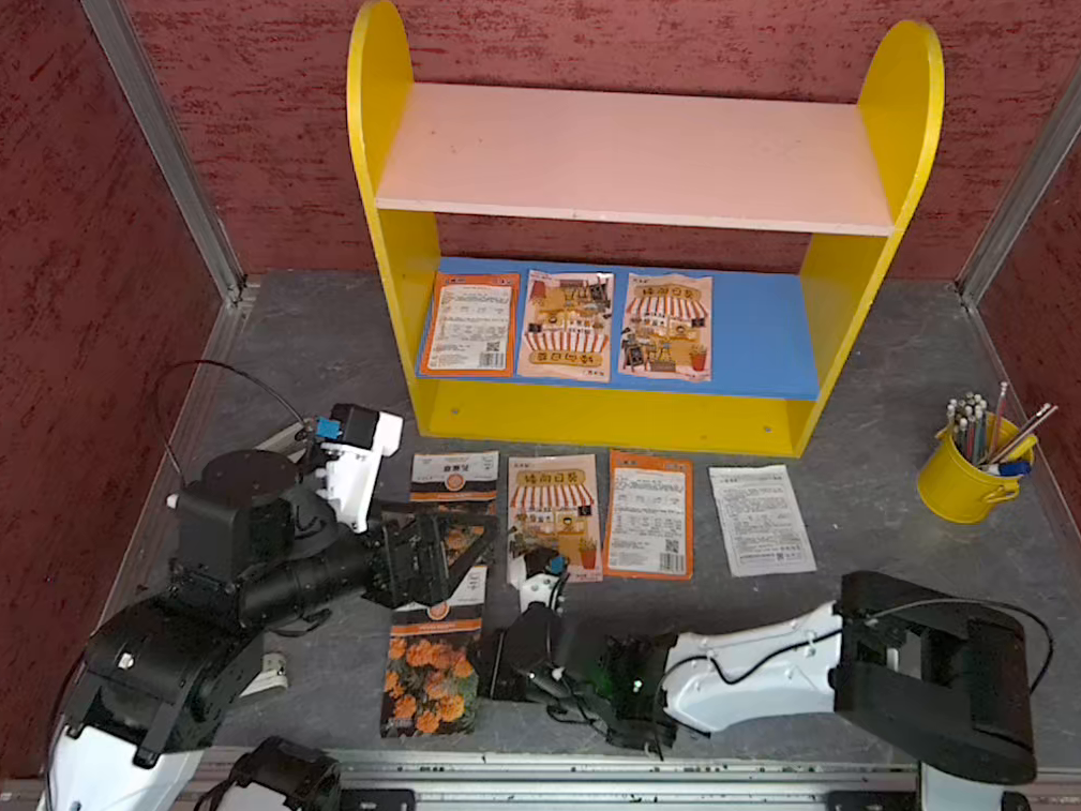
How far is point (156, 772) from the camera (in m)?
0.422
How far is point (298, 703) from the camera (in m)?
0.834
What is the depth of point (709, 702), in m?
0.577
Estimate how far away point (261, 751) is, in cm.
67.8
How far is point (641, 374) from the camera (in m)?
0.943
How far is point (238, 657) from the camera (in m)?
0.462
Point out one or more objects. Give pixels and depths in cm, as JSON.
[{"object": "yellow pen holder cup", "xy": [962, 493], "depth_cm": 91.1}]
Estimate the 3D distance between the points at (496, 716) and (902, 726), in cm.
49.2
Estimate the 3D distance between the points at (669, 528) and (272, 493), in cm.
58.9
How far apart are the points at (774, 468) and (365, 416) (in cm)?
62.4
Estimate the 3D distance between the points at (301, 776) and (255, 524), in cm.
31.4
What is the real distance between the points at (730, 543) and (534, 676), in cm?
38.4
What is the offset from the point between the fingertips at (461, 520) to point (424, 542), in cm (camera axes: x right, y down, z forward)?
-1.5, -0.1, -8.2
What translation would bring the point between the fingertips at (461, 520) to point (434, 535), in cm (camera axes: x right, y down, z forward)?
-0.5, -1.1, -10.0
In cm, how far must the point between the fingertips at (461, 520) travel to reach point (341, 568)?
12.6
